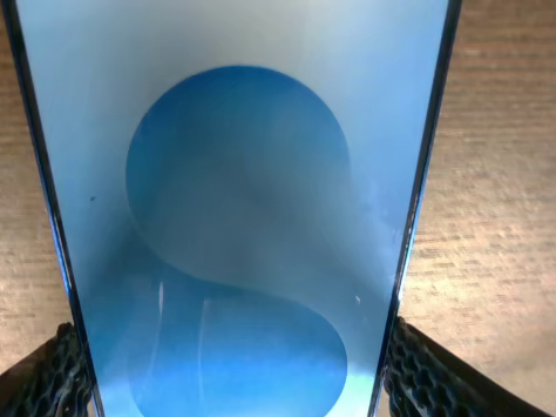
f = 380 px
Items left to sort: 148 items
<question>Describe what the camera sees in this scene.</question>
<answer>A flat rectangular object with dark edges and a glossy, blue face fills the middle of the view, and a large curving shape in deeper blue shows on it. Black, textured gripper fingers reach in from the lower left and lower right corners. Behind it is a brown surface that looks like wood grain.</answer>
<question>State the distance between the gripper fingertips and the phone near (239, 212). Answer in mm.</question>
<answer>38 mm</answer>
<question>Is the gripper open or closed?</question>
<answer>Partly open, around the blue object</answer>
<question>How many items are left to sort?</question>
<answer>There are 148 items left to sort.</answer>
